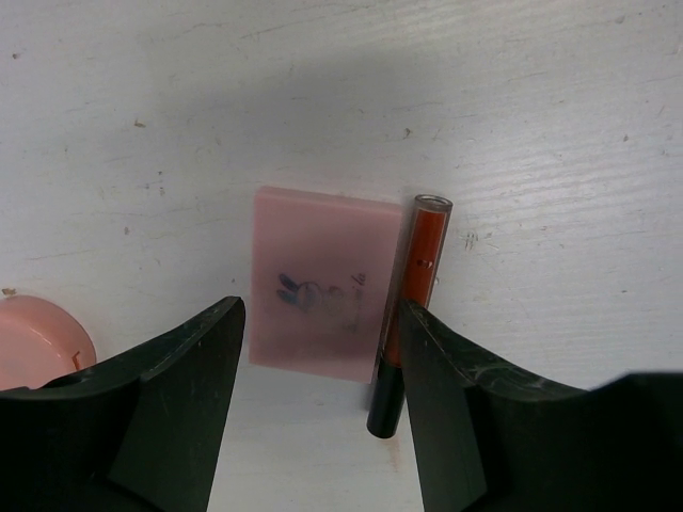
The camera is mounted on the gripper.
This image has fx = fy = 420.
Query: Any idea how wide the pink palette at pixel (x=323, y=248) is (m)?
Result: 0.050 m
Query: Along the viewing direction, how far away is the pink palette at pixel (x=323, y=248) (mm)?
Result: 150 mm
